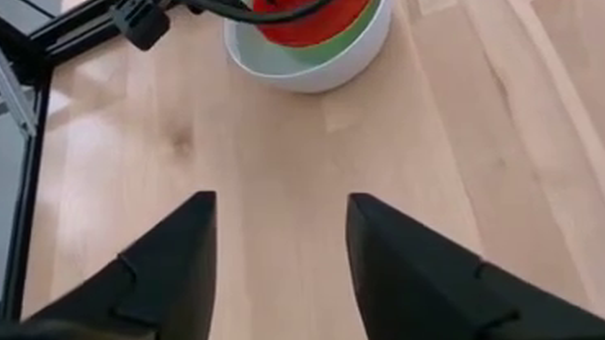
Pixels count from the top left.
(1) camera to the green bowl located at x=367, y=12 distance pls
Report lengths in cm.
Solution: 45.4 cm.
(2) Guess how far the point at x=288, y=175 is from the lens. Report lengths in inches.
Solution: 18.9 in.
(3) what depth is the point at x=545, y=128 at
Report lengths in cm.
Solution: 40.5 cm.
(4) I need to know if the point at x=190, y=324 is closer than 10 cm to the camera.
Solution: Yep.
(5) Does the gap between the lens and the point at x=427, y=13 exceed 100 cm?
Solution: Nope.
